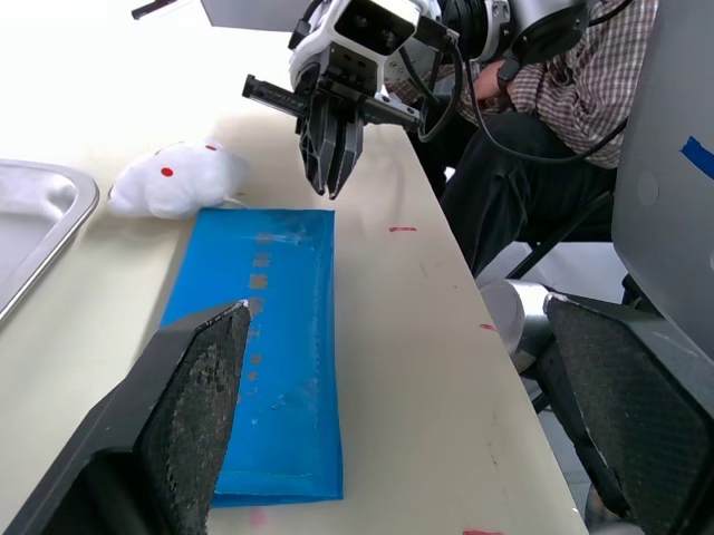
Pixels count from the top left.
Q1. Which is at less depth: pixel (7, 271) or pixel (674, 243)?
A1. Pixel (674, 243) is nearer.

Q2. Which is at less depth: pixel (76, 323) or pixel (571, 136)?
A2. Pixel (76, 323) is nearer.

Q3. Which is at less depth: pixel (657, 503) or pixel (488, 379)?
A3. Pixel (657, 503) is nearer.

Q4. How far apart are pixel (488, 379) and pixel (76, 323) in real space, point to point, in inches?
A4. Just about 8.3 inches.

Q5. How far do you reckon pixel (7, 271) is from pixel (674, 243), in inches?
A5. Roughly 14.2 inches.

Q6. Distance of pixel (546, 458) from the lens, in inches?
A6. 7.5 inches, roughly.

